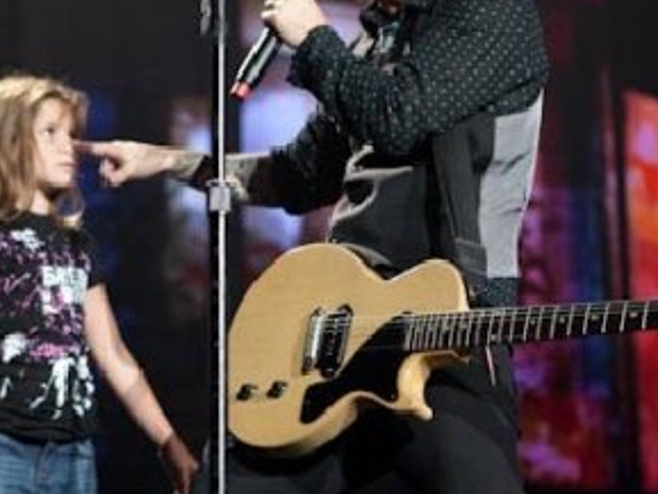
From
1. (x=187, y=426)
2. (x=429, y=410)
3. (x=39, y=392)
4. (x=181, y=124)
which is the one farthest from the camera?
(x=181, y=124)

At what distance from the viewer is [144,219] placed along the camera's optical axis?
8.68 metres

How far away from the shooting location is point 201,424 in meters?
5.91

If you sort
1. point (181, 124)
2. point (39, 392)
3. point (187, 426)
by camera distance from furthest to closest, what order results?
point (181, 124) → point (187, 426) → point (39, 392)

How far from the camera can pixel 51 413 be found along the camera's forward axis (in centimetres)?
400

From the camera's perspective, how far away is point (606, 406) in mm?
8621

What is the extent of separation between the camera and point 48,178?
422 cm

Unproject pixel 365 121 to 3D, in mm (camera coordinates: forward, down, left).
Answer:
(3370, -219, -64)

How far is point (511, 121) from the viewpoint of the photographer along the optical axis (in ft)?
11.5

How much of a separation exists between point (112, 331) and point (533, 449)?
447 centimetres

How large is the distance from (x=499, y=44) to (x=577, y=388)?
17.1ft

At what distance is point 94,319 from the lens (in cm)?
425

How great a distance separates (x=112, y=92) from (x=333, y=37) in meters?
4.86

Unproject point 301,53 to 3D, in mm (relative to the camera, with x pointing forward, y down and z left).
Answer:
(3430, -345, 49)

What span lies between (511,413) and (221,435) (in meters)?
0.62

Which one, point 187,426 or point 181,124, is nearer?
point 187,426

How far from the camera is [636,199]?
28.0 feet

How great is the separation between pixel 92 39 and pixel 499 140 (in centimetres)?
491

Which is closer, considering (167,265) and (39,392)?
(39,392)

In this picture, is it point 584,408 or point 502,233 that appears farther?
point 584,408

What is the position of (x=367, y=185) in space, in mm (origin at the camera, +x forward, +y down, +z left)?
(3570, -114, -72)

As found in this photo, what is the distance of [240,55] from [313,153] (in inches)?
144

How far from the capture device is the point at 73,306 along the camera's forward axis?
162 inches
